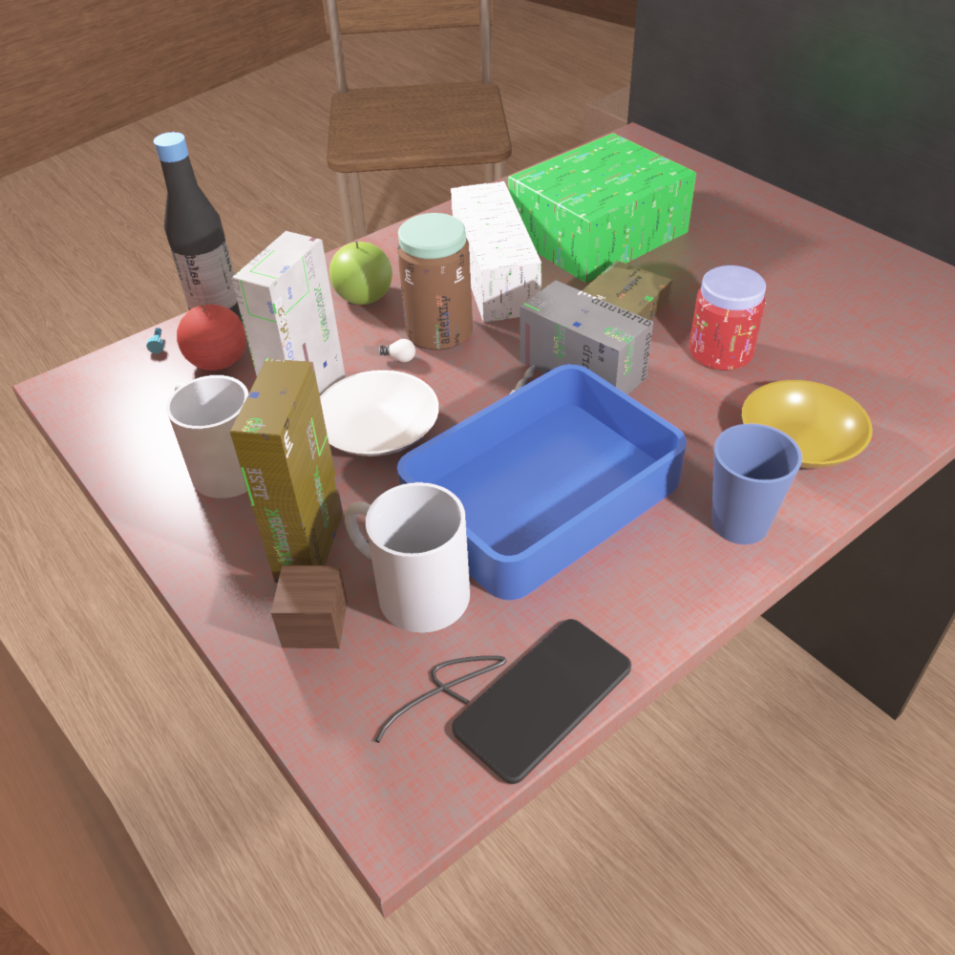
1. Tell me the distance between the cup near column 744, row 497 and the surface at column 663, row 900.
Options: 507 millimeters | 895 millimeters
895 millimeters
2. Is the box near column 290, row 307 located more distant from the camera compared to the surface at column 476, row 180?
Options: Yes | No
No
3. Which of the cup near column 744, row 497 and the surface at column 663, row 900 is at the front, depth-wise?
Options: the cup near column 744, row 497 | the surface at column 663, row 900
the cup near column 744, row 497
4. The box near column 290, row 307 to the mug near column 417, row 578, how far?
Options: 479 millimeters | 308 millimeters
308 millimeters
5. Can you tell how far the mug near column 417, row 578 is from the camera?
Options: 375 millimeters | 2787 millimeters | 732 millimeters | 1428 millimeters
732 millimeters
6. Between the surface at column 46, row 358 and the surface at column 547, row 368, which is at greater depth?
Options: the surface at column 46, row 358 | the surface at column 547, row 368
the surface at column 46, row 358
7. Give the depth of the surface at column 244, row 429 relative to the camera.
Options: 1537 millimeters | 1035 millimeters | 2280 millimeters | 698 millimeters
698 millimeters
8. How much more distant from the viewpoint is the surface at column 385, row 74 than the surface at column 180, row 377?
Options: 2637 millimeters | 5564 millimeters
2637 millimeters
